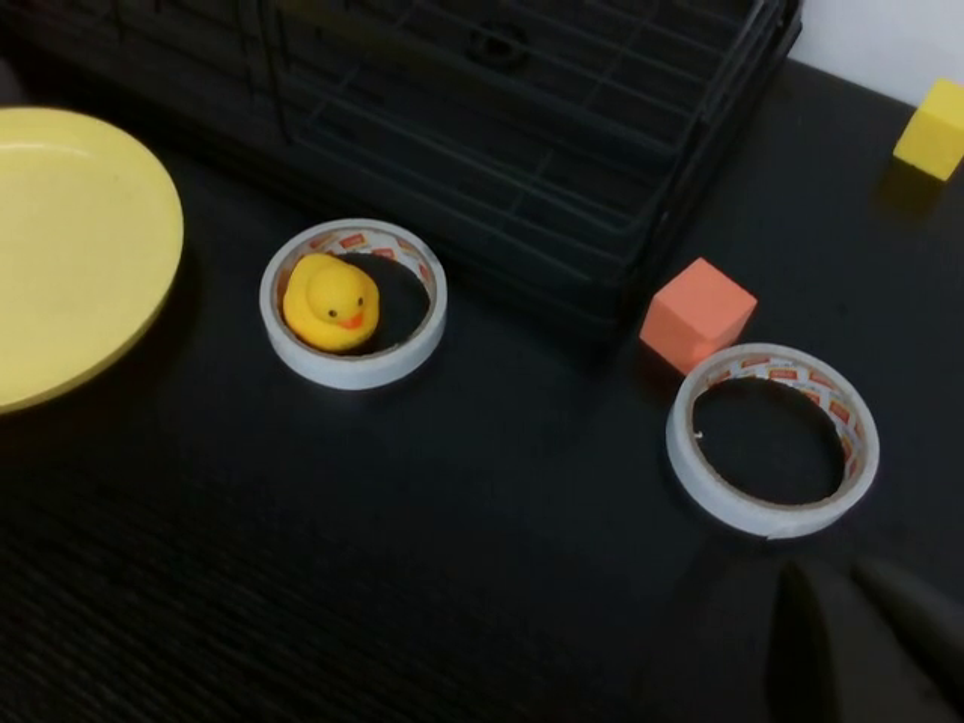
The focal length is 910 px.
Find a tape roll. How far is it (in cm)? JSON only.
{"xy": [780, 365], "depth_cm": 45.2}
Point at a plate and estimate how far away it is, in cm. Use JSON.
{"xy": [92, 222], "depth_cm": 48.5}
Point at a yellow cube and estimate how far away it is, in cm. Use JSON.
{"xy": [931, 142], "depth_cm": 53.1}
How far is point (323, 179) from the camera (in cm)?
50.1
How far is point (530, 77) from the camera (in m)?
0.557
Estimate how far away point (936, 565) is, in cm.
41.9
